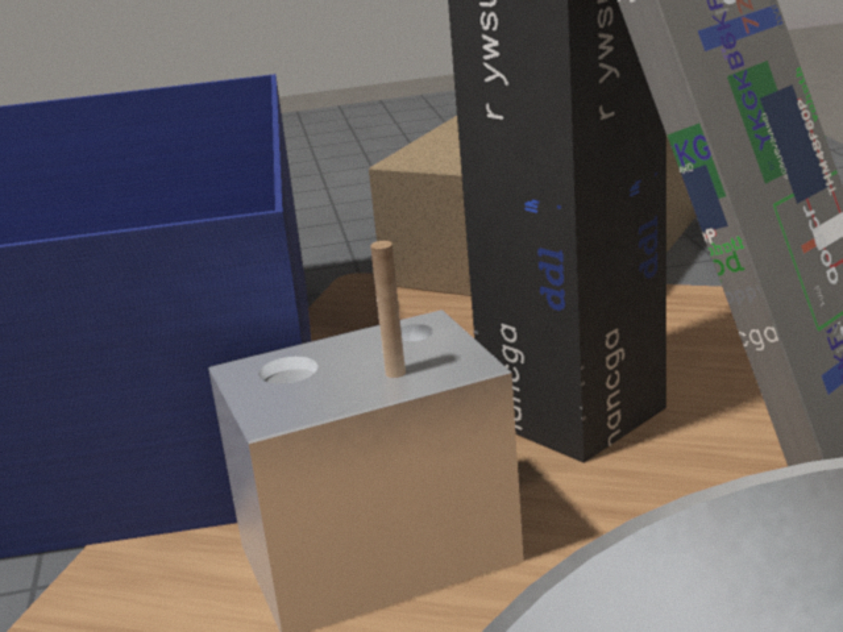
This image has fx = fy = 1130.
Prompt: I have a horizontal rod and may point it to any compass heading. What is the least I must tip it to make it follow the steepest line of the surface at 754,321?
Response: 90°.

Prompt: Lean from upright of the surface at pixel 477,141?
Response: 0°.

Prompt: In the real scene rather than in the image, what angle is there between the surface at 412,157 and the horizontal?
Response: 0°.

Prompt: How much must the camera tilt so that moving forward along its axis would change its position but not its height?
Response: 24°.

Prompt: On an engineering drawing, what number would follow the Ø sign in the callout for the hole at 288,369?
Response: 2 centimetres.

